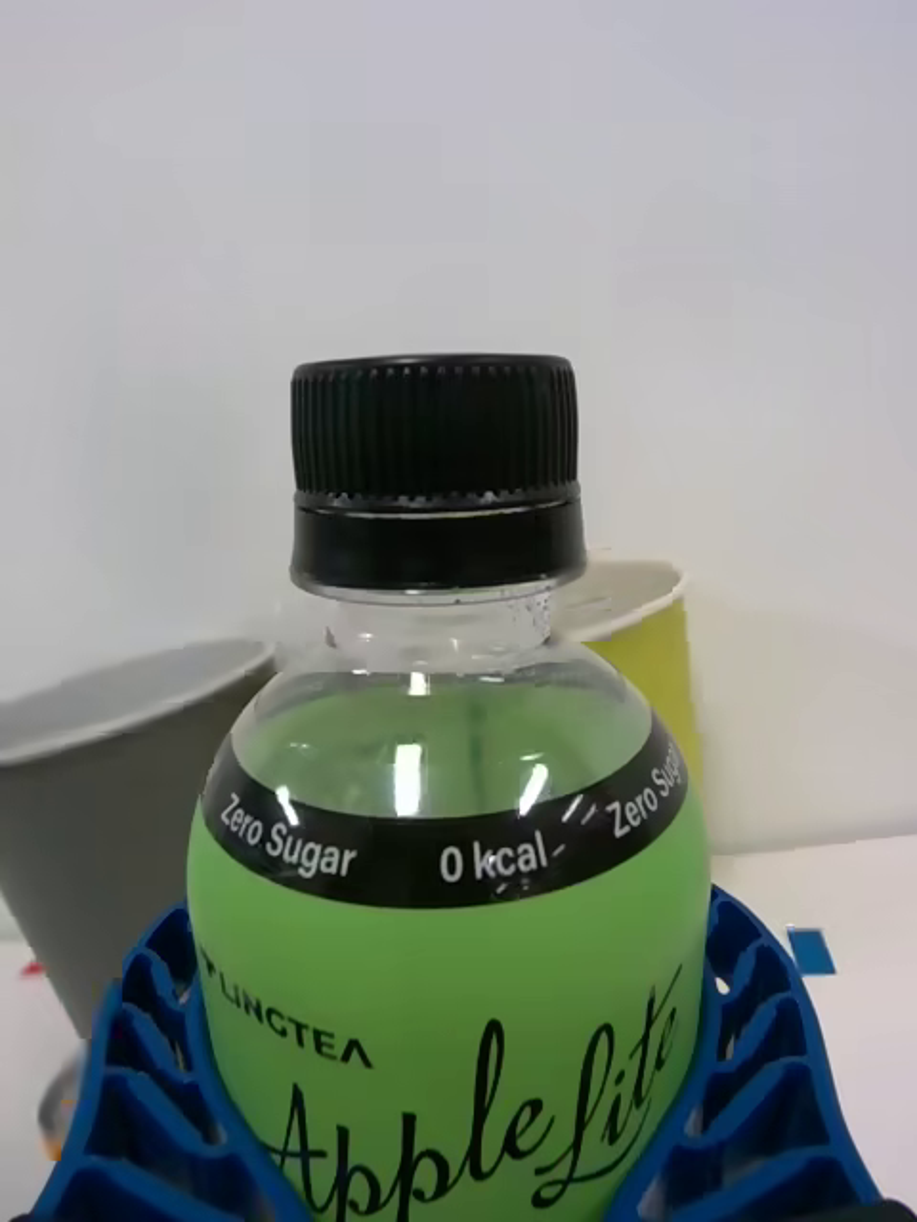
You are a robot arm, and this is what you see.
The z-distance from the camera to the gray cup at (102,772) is 39.0 cm.
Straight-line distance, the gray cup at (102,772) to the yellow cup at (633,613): 28.2 cm.
